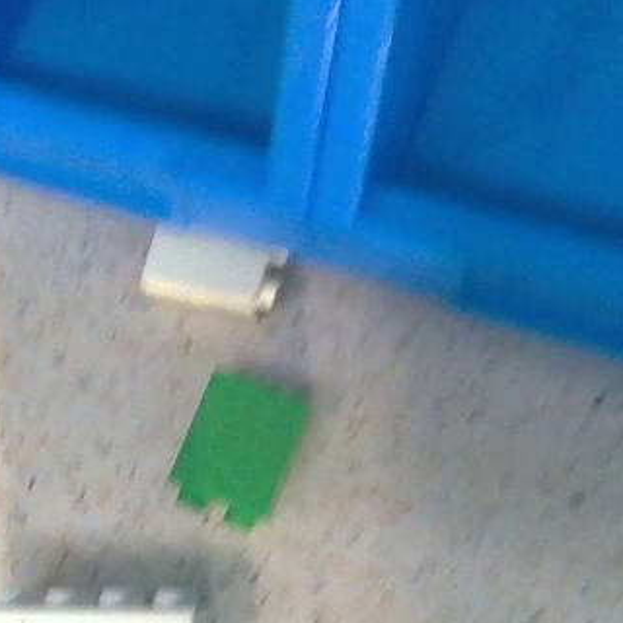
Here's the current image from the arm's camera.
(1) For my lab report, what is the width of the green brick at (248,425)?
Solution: 3 cm
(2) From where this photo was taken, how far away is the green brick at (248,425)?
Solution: 23 cm
